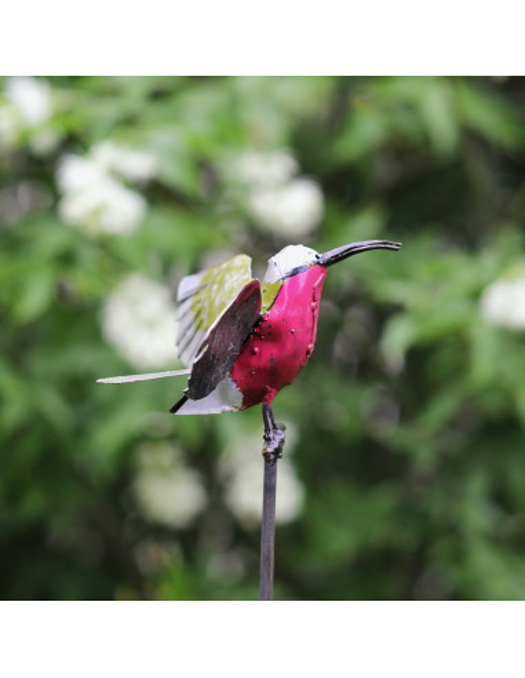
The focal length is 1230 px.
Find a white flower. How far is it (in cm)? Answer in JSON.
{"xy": [252, 481], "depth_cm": 118.1}
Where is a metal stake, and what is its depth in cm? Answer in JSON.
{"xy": [268, 532], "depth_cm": 55.5}
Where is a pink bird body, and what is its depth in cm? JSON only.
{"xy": [280, 339], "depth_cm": 56.8}
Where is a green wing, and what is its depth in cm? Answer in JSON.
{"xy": [207, 303], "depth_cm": 60.7}
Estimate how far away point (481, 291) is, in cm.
104.4
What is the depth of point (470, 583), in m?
1.194
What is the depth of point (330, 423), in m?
1.318
